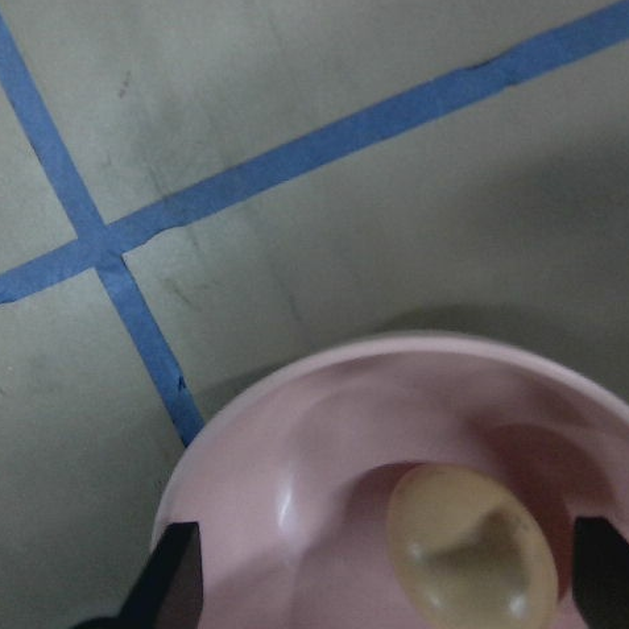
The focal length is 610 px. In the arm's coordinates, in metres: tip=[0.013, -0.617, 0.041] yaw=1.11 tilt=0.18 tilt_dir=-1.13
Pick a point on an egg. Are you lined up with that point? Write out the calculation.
Egg: at (472, 546)
Going straight down, the gripper lands at: (385, 472)
Gap right in the image: about 0.025 m
Gap up in the image: about -0.007 m
Image right, in the arm's axes = (cos(yaw), sin(yaw)) = (cos(1.11), sin(1.11)) = (0.445, 0.896)
Image up, in the arm's axes = (-sin(yaw), cos(yaw)) = (-0.896, 0.445)
Move = gap right * image right + gap up * image up = 0.025 * (0.445, 0.896) + (-0.007) * (-0.896, 0.445) = (0.017, 0.019) m
Target = tip + move = (0.013, -0.617) + (0.017, 0.019) = (0.030, -0.598) m
Length of the move = sqrt(0.017^2 + 0.019^2) = 0.025 m
Lined up (within 0.02 m)? 0.025 >= 0.02, so no
